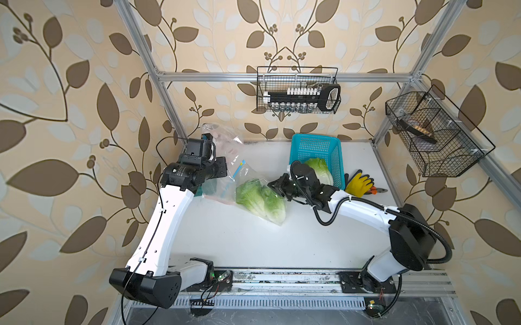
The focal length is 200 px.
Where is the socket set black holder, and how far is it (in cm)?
(327, 97), 85.3 cm
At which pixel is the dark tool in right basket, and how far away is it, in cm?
(422, 133), 75.6 cm
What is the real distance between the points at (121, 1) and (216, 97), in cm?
48.0
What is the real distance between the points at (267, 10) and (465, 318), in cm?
129.9
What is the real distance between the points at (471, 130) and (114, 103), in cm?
125.5
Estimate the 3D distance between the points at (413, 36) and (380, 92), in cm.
25.5
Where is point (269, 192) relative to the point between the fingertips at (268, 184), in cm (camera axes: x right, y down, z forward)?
0.3, 3.6, 0.7
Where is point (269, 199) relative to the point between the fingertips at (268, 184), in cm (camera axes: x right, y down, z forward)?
0.4, 6.2, -0.1
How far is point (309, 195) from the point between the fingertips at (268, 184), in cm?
22.0
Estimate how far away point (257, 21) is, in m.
0.78
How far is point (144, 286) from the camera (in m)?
0.37
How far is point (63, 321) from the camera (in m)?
0.55
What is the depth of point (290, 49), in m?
0.86
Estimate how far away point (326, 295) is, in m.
0.73
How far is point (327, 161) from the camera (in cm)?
112.7
